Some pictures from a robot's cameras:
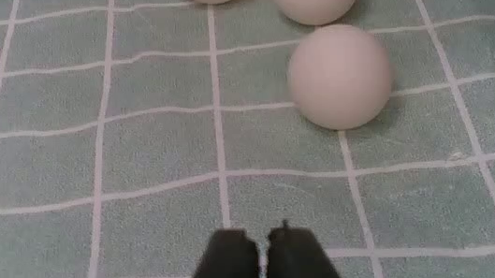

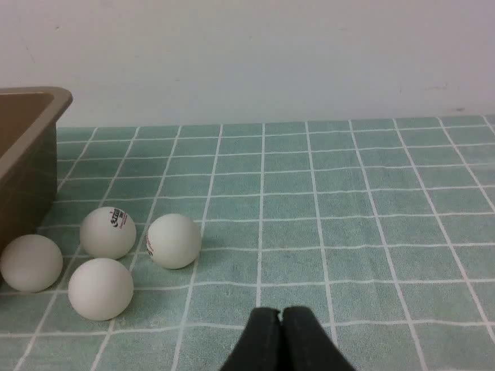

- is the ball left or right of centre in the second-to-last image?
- right
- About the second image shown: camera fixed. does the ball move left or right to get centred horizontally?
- right
